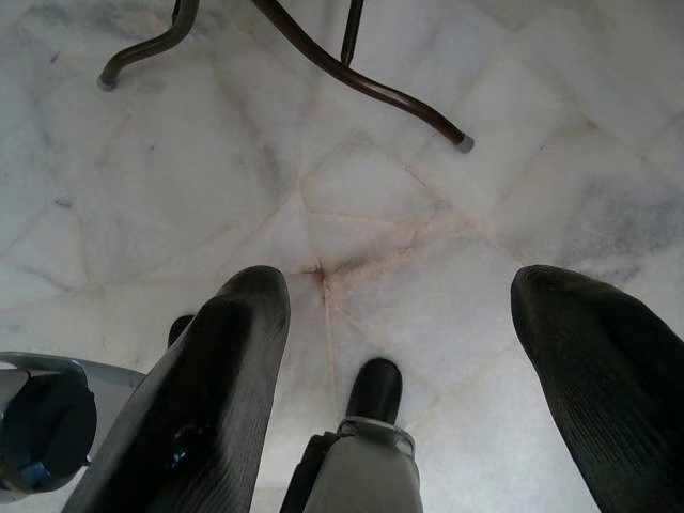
hey which is further back, pixel (x=17, y=61) or pixel (x=576, y=88) pixel (x=17, y=61)
Check whether the distance from the camera to pixel (x=451, y=326) exceeds 40 cm. Answer yes or no. yes
How far are pixel (x=576, y=88) and pixel (x=290, y=253) from each other? Roughly is fine. 54 cm
What's the depth to pixel (x=449, y=90)? Roughly is fine. 71 cm
What is the true 3D distance from pixel (x=449, y=90) to pixel (x=17, y=61)? Roughly is fine. 81 cm
Need depth of pixel (x=351, y=226) from the camera. Roughly is fine. 69 cm
Is distance camera to pixel (x=18, y=344) smaller than 160 cm? Answer yes or no. yes
